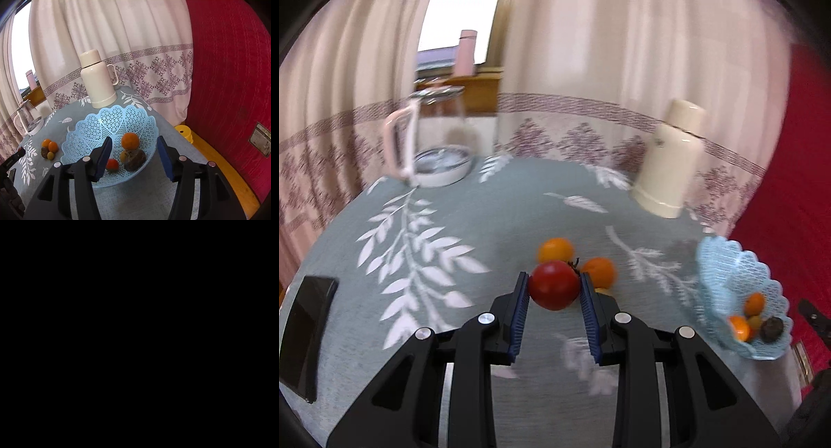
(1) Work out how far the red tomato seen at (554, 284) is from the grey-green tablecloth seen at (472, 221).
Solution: ~221 mm
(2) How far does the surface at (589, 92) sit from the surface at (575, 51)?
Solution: ~127 mm
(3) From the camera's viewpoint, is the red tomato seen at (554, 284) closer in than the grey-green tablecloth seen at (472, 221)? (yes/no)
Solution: yes
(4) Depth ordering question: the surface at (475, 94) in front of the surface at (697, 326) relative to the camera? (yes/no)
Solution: no
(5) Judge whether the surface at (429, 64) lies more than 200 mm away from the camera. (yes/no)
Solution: yes
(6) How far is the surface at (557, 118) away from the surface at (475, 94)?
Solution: ~242 mm
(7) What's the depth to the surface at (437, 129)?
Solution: ~426 mm
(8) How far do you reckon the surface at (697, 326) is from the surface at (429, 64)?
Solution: ~975 mm
